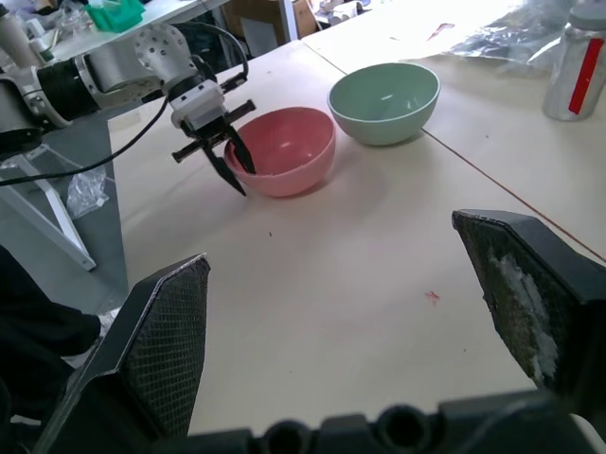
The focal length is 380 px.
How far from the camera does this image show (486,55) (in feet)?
1.632

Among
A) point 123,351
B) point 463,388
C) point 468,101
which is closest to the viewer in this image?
point 123,351

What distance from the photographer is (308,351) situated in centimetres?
28.9

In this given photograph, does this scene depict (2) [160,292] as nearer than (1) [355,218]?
Yes

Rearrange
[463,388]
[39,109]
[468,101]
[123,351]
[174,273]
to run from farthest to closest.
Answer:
[468,101] > [39,109] > [463,388] > [174,273] > [123,351]

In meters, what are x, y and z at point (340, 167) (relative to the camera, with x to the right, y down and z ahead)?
(0.049, -0.068, 0.434)

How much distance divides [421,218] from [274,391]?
0.210m

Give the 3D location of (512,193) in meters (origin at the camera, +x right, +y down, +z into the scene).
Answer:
(0.213, -0.033, 0.368)

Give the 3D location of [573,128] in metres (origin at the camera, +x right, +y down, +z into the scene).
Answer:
(0.306, -0.110, 0.411)

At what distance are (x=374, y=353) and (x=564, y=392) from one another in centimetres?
22.4

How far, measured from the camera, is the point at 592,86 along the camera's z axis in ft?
1.240

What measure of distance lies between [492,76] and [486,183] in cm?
21.3

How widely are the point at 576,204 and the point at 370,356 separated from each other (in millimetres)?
248

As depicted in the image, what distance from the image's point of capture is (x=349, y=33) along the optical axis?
677 mm

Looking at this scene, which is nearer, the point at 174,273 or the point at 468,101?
the point at 174,273

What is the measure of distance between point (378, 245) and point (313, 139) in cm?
17.7

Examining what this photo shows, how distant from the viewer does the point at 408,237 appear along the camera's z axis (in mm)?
350

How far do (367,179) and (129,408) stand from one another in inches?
14.82

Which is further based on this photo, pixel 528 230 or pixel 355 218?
pixel 355 218

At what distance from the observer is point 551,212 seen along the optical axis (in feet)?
1.130

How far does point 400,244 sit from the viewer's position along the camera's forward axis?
1.134 ft

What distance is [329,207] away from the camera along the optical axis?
39.4 centimetres

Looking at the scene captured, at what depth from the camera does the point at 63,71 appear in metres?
0.364
